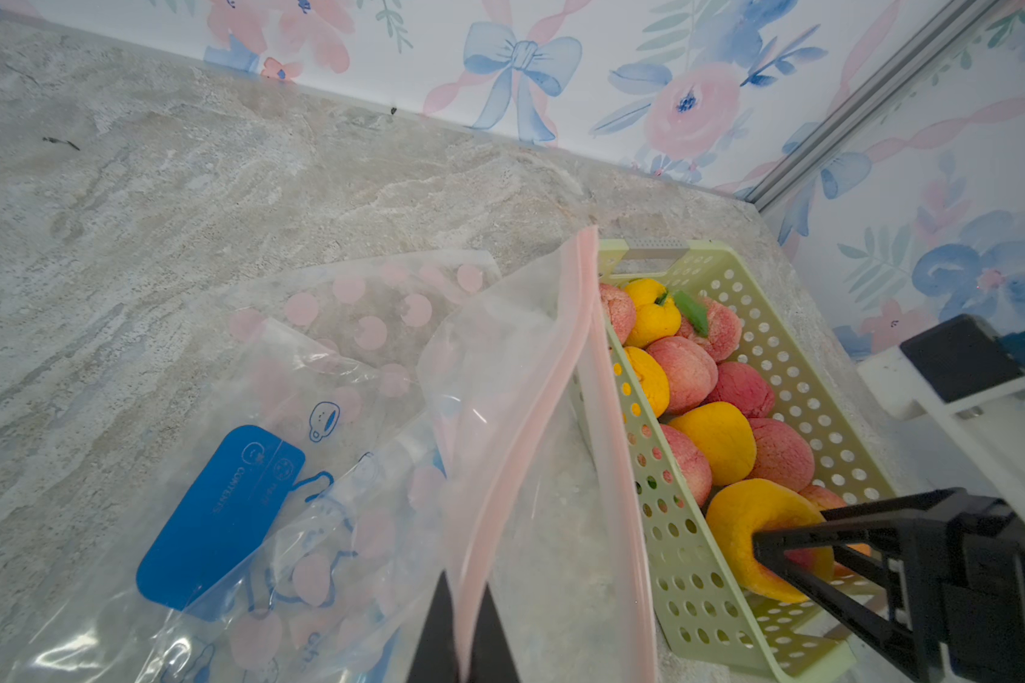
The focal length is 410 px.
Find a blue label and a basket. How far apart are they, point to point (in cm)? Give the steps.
Blue label: at (219, 523), depth ~ 22.5 cm
Basket: at (745, 631), depth ~ 22.7 cm
Difference in the image plane ~ 29.8 cm
Depth difference = 22.7 - 22.5 = 0.2 cm
Straight-line distance = sqrt(difference in the image plane**2 + depth difference**2) = sqrt(29.8**2 + 0.2**2) = 29.8 cm
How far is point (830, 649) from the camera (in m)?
0.234
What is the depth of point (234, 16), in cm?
39.7
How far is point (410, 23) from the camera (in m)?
0.431
